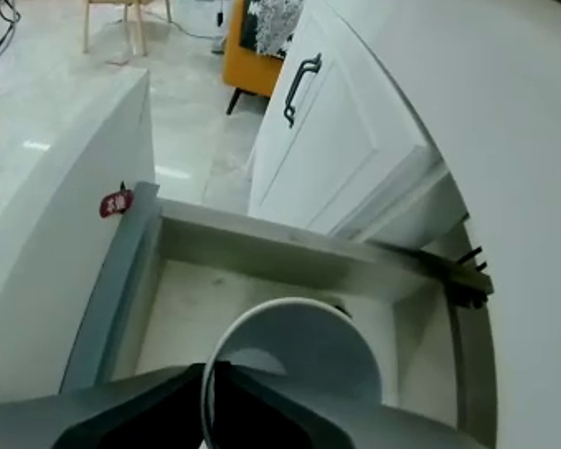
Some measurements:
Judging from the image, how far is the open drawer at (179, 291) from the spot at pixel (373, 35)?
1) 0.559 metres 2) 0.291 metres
2
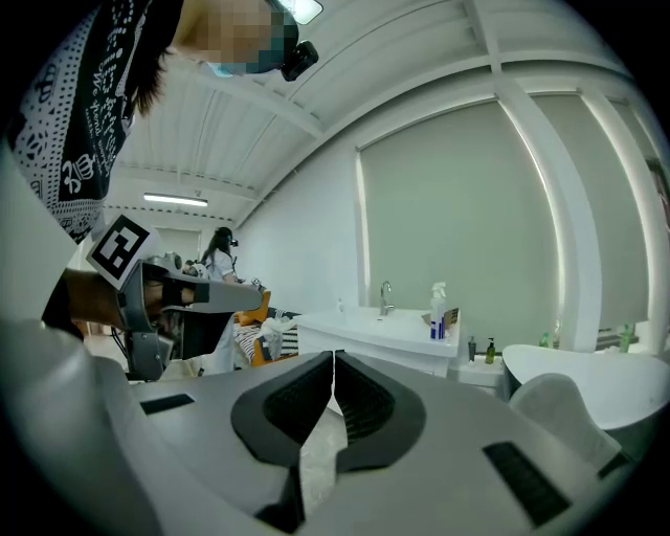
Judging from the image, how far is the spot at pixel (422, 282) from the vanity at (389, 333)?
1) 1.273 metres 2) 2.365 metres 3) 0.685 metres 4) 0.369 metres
3
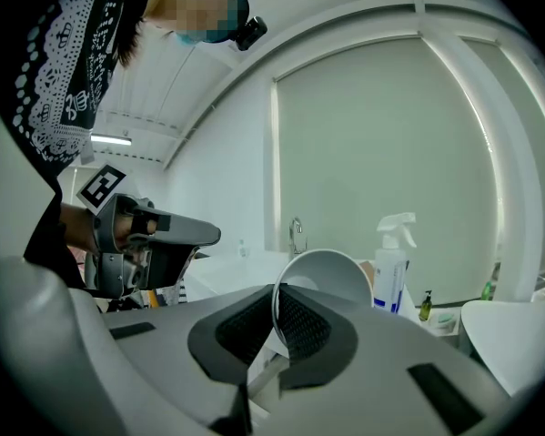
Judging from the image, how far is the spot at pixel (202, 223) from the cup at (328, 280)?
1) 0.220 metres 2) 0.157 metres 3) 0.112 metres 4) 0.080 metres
2
